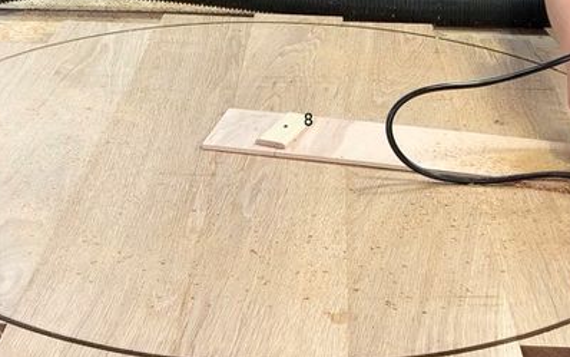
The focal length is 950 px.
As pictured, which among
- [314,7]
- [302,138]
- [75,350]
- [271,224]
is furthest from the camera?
[314,7]

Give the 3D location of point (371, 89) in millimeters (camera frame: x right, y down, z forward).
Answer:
(140, -143, 1522)

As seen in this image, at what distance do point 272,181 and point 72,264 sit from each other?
0.30 m

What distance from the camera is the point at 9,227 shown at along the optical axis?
111cm

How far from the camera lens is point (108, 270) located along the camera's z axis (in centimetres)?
102

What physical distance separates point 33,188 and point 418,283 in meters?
0.50

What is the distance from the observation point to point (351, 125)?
1.37 metres

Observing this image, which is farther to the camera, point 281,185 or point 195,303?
point 281,185

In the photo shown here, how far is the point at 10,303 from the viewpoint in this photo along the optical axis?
97 cm

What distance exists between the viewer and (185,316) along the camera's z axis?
0.95 m

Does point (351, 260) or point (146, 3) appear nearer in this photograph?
point (351, 260)

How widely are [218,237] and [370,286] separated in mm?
191

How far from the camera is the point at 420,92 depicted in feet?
4.33

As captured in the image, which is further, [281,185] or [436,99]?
[436,99]

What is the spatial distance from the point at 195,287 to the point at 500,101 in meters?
0.69

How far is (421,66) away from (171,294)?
2.63 feet

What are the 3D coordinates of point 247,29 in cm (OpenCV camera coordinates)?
(-7, -28, 178)

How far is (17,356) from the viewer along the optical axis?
89 cm

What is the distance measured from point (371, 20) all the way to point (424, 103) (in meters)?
0.46

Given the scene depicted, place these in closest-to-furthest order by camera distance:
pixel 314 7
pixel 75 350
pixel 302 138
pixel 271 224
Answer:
pixel 75 350, pixel 271 224, pixel 302 138, pixel 314 7

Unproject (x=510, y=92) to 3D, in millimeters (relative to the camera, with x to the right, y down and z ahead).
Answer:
(364, -139, 1522)

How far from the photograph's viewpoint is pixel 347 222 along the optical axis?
112 cm

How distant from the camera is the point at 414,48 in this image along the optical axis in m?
1.72
